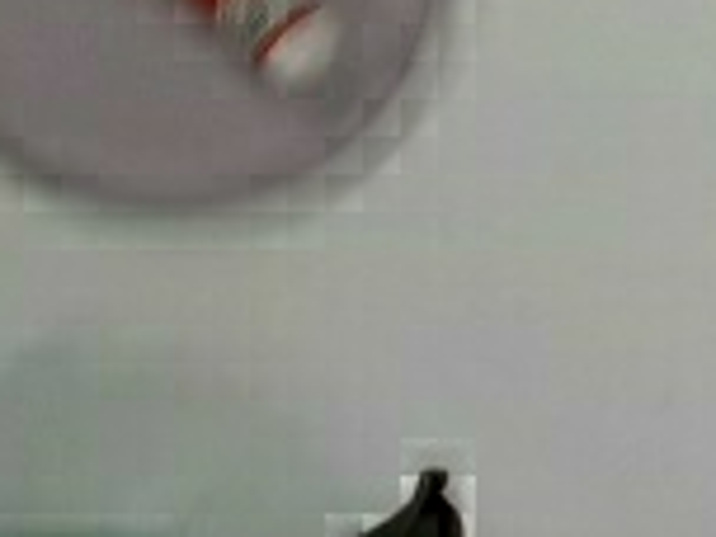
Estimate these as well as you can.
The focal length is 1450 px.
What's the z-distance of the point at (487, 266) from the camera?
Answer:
approx. 24.9 in
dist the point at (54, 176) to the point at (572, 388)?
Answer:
approx. 9.5 in
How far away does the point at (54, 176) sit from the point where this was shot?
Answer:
approx. 25.0 in
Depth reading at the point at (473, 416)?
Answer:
approx. 25.0 in
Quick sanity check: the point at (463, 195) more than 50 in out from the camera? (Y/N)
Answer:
N
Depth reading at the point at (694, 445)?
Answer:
approx. 24.9 in
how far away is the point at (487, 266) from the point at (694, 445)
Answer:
approx. 4.8 in
